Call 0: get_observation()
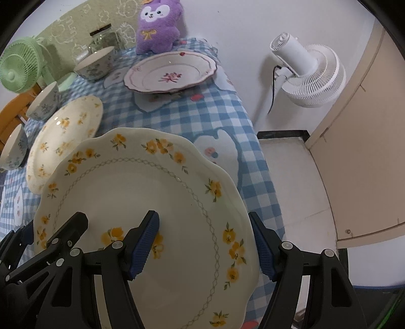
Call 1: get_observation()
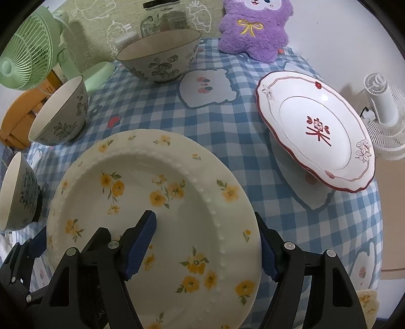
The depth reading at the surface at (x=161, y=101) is 19.1 centimeters.
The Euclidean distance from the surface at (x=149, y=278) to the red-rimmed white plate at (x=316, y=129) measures 23.7 centimeters.
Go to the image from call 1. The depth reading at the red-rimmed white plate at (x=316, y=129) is 14.9 centimeters.
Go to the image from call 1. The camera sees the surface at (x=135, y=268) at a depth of 6.7 centimeters.
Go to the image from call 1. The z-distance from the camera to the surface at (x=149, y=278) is 10.4 centimeters.
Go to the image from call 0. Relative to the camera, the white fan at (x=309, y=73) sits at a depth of 34.3 centimeters.
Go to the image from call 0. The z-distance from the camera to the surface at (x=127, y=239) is 7.9 centimeters.
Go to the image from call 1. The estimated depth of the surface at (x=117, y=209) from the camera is 12.7 centimeters.
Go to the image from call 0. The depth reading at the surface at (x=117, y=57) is 34.0 centimeters.
